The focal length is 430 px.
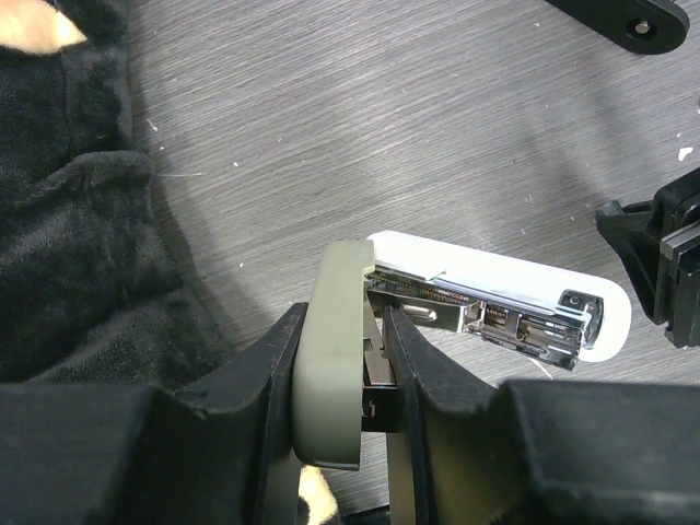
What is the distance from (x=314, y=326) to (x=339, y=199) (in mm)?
207

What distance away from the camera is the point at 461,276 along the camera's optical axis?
5.99 inches

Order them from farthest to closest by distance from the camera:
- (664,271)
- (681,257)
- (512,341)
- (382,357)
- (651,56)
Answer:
(651,56) → (664,271) → (681,257) → (512,341) → (382,357)

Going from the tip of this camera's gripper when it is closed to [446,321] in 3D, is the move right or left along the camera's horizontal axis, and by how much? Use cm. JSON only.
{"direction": "right", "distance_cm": 3.5}

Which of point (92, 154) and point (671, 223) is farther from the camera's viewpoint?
point (92, 154)

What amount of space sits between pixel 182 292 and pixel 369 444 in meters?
0.181

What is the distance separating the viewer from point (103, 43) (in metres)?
0.257

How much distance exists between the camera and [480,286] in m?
0.148

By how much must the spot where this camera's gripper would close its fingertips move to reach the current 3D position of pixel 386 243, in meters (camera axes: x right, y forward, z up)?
(0.017, 0.023, 0.025)

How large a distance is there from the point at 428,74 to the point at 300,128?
95mm

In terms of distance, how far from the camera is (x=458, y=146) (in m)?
0.296

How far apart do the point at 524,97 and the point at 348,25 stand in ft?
0.424

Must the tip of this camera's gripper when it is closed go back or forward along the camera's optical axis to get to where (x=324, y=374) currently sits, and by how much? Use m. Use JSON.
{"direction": "back", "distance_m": 0.055}

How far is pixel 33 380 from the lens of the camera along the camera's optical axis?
192 millimetres

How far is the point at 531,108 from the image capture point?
11.40 inches

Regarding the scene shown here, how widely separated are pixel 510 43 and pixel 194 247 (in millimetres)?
264

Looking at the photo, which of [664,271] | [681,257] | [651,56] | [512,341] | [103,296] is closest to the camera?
[512,341]

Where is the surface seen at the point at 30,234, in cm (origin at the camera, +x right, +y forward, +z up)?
(-15.9, 21.1, 1.5)

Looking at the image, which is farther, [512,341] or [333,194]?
[333,194]

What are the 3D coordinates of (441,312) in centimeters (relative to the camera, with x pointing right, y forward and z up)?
(3.1, 14.7, -1.6)

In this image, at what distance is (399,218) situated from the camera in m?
0.306

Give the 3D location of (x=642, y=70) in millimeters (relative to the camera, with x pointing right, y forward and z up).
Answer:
(194, 281, 128)

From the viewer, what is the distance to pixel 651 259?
0.788 ft

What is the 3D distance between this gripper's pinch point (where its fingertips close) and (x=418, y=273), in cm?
3.1

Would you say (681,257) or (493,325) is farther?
(681,257)

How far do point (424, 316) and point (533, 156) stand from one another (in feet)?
0.651

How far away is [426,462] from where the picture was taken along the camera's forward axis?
64 mm
